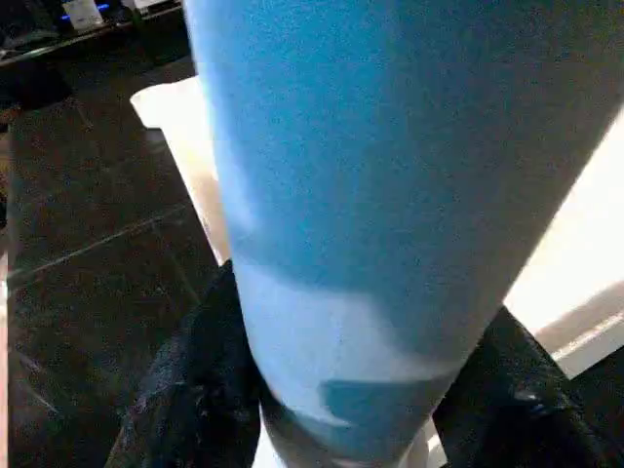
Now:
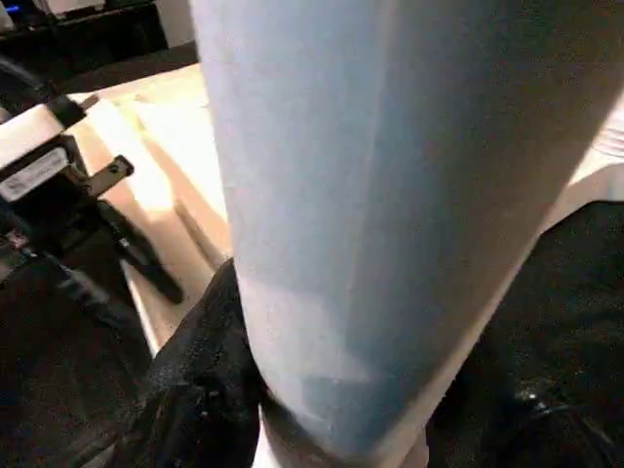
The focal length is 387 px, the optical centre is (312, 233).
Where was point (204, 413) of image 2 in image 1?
on the gripper
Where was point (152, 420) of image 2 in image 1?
on the gripper
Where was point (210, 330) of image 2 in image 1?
on the gripper
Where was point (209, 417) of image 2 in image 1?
on the gripper
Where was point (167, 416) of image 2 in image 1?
on the gripper
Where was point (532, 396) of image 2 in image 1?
on the gripper
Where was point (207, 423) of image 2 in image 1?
on the gripper
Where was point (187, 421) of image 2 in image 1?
on the gripper
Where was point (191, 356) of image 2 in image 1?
on the gripper
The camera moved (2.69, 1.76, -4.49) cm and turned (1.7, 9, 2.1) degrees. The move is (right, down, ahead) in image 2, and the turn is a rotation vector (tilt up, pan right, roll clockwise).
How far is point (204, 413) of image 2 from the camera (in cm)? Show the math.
In image 1: it moves with the camera, so can't triangulate
Depth ≈ 6.4 cm
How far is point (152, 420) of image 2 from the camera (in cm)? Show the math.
In image 1: it moves with the camera, so can't triangulate
Depth ≈ 6.1 cm
